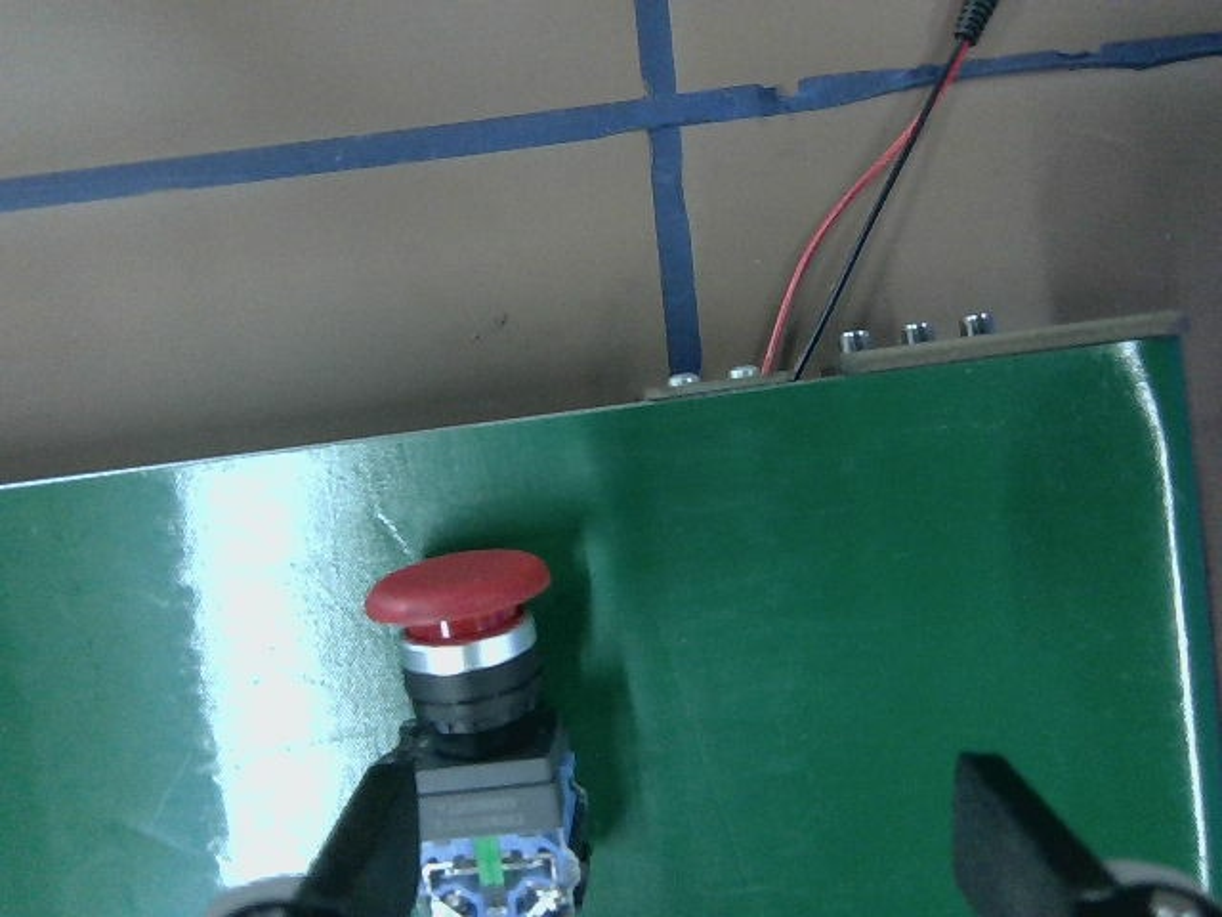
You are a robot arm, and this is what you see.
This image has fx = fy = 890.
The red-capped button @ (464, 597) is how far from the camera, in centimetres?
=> 18.8 centimetres.
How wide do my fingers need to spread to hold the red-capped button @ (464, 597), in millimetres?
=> 21 millimetres.
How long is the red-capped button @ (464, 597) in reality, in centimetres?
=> 3.9 centimetres.
